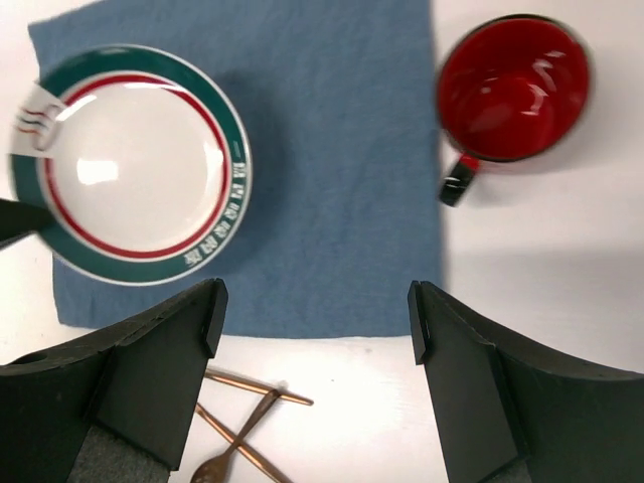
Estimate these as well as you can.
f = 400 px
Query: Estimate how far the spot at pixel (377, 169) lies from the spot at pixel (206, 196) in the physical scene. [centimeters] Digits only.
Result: 14.9
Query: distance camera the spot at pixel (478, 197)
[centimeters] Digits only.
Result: 32.1
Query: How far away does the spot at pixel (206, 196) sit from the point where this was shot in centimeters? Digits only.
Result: 33.8
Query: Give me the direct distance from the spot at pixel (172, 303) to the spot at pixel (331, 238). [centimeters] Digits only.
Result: 24.9
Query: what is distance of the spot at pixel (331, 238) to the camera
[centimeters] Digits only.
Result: 36.0
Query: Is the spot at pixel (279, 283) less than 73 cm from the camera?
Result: Yes
